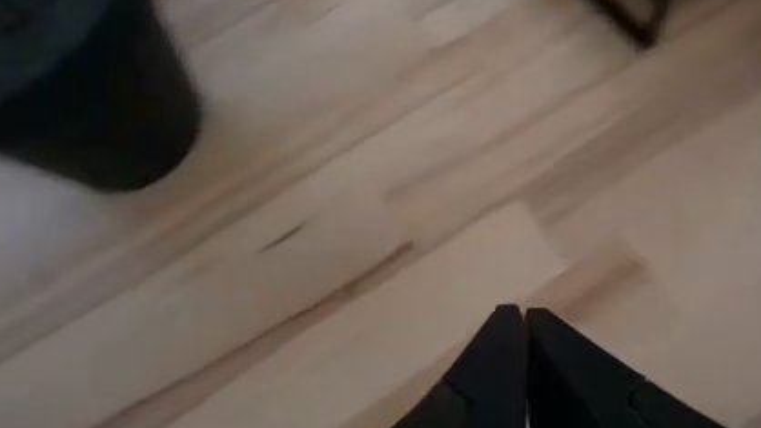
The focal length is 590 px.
In my own camera frame, to point at the black pot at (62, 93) I have to go up.
To line the gripper up with the black pot, it needs to move 0.164 metres to the left.
The black pot is at a depth of 0.221 metres.
